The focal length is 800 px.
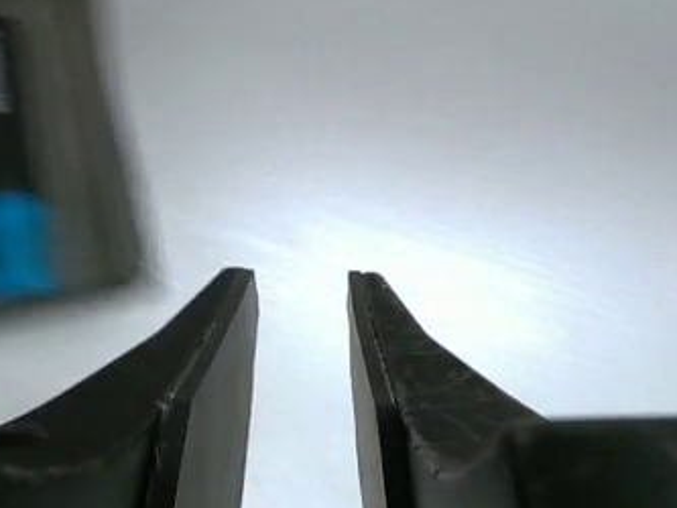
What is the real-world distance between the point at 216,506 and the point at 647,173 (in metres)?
0.322

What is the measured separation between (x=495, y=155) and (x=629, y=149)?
0.229 ft

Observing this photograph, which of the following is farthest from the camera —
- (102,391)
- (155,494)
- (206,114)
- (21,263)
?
(206,114)

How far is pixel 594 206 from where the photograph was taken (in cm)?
36.1

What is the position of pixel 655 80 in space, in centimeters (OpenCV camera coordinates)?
(15.4, -8.4, 38.0)

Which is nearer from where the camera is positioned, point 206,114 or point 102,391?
point 102,391

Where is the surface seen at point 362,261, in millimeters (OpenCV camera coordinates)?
(10, 2, 328)

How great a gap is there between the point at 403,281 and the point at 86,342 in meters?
0.127

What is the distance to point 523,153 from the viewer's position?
0.355 meters

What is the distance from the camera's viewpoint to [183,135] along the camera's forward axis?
31.4 centimetres

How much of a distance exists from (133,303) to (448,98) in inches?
6.32

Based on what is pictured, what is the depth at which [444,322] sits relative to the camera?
33.4cm

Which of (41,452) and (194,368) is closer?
(41,452)

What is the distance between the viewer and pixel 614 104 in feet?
1.220

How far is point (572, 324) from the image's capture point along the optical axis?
35.0 cm

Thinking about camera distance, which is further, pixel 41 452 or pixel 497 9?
pixel 497 9

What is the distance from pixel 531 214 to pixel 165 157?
160mm

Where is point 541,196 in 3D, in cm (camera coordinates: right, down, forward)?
(9.1, -2.6, 35.5)

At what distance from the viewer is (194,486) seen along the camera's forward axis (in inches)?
3.38

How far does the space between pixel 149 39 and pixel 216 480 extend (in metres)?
0.251

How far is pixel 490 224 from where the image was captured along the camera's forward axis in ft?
1.134

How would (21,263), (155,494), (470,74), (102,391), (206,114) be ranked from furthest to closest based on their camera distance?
1. (470,74)
2. (206,114)
3. (21,263)
4. (102,391)
5. (155,494)

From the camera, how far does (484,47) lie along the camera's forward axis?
1.171ft
